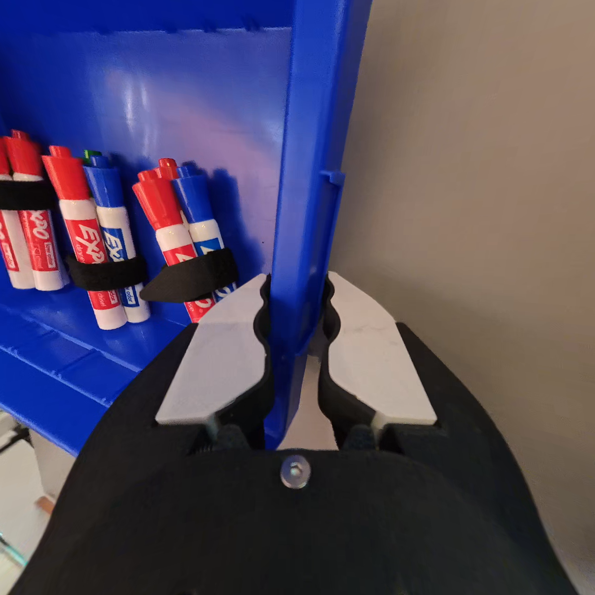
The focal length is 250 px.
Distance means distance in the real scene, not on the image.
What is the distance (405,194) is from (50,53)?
22.6 cm

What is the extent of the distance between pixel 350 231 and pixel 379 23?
0.081m

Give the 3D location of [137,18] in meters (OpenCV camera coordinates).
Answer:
(-0.077, -0.135, 0.121)

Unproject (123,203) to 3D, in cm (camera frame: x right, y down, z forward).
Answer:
(-11.6, -6.3, 16.6)

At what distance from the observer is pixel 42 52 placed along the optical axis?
153 mm

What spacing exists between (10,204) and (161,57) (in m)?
0.155

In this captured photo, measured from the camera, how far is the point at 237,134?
131mm

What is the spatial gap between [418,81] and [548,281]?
10.2 cm

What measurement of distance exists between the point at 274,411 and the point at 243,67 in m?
0.168

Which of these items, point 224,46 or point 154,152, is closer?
point 224,46

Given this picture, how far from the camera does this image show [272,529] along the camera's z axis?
4.0 centimetres

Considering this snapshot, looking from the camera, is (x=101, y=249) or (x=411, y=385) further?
(x=101, y=249)

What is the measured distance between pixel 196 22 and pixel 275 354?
15.8 cm

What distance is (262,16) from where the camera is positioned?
0.103 metres

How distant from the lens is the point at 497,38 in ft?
0.291

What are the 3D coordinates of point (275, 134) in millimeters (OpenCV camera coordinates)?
(-11, -81, 124)

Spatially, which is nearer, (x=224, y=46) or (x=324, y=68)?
(x=324, y=68)

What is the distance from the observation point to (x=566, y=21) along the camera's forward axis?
82mm

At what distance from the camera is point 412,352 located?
0.256 ft

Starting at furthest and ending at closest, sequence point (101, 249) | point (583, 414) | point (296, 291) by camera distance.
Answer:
point (101, 249) → point (583, 414) → point (296, 291)

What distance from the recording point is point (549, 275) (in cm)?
10.9

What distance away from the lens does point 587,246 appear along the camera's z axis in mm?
101

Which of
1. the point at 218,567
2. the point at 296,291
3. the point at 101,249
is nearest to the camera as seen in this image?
the point at 218,567
